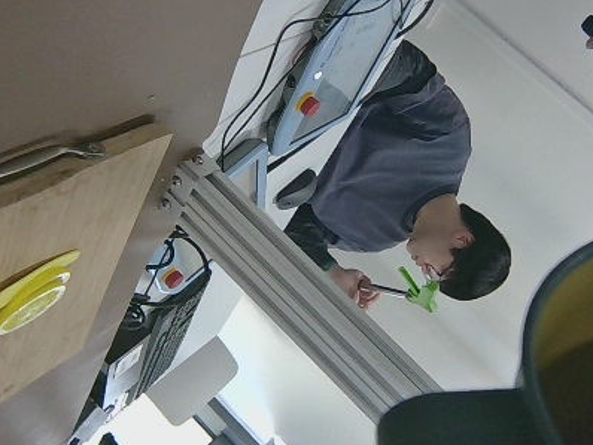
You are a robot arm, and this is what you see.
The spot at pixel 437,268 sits 173 centimetres from the camera.
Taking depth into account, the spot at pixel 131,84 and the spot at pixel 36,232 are 12 centimetres apart.
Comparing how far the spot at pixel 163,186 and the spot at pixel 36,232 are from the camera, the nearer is the spot at pixel 36,232.
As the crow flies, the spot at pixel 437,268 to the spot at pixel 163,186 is 122 centimetres.
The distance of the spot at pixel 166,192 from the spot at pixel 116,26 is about 23 centimetres.
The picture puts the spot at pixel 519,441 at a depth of 13 centimetres.
